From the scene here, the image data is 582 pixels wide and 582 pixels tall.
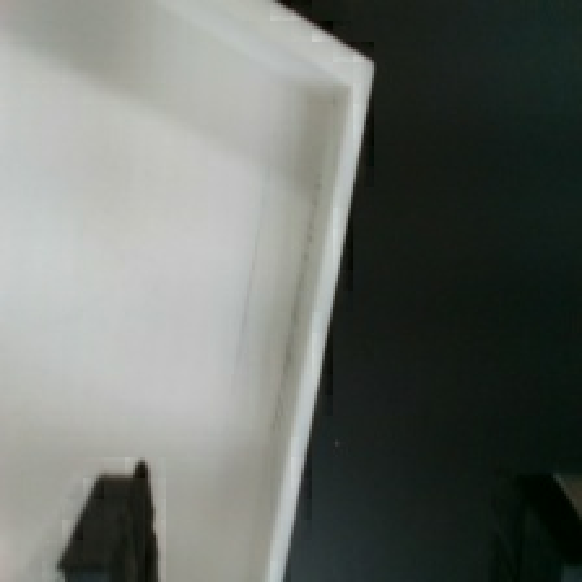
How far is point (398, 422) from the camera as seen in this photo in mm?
188

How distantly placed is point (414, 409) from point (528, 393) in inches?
2.25

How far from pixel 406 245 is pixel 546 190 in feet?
0.221

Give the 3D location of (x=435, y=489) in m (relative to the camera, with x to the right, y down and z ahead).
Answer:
(0.066, 0.054, 0.194)

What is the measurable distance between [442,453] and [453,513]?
0.060 ft

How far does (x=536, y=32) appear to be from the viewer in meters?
0.182

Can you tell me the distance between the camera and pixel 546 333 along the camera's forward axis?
0.639 ft

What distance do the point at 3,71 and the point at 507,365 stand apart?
221mm

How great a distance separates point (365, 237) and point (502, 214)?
65 millimetres

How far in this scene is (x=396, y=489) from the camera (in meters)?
0.191

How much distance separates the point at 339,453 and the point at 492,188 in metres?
0.096

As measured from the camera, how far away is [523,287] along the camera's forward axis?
0.191m

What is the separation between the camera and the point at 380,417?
0.612ft

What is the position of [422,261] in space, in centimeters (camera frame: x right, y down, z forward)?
(5.7, -0.6, 18.3)

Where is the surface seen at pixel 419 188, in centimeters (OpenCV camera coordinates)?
(5.4, -2.4, 18.0)

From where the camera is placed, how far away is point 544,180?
7.37 inches

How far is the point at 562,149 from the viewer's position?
18.7 centimetres

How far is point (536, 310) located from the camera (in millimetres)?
193
